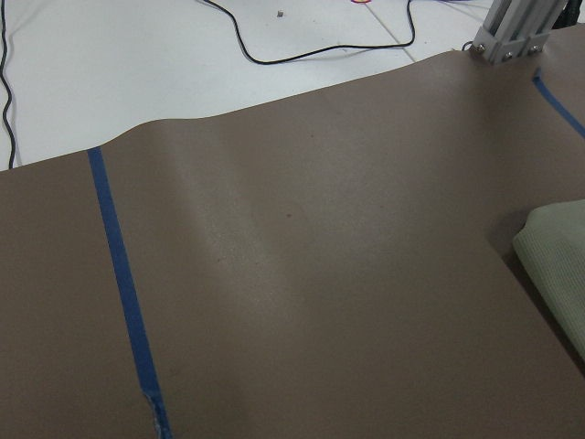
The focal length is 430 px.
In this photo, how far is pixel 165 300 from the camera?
0.905 feet

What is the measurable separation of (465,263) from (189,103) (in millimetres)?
374

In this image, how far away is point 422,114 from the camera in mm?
377

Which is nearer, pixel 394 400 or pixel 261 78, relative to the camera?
pixel 394 400

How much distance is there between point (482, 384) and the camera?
0.256m

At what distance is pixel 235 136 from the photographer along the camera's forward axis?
354 mm

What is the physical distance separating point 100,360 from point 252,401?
0.311 ft

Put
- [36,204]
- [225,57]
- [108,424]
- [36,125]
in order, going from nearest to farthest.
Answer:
[108,424] < [36,204] < [36,125] < [225,57]

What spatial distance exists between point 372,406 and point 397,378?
0.90 inches

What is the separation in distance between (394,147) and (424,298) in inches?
5.25

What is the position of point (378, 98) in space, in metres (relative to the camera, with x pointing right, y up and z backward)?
(0.078, 0.112, -0.385)

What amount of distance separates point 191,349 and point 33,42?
52.5cm

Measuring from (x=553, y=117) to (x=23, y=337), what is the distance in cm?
45.0

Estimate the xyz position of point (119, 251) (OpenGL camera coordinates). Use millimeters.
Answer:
(-119, -21, -293)

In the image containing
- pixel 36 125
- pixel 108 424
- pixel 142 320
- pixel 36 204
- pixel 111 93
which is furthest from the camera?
pixel 111 93

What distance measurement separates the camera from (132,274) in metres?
0.284

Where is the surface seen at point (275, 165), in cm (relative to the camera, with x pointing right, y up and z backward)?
(-1.4, 4.5, -33.9)

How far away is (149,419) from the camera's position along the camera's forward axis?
0.239 metres

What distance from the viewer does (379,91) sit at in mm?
389

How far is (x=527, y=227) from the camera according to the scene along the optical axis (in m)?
0.299

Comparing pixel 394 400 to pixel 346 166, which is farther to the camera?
pixel 346 166

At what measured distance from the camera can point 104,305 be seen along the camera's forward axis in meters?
0.272

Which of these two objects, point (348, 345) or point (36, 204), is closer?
point (348, 345)
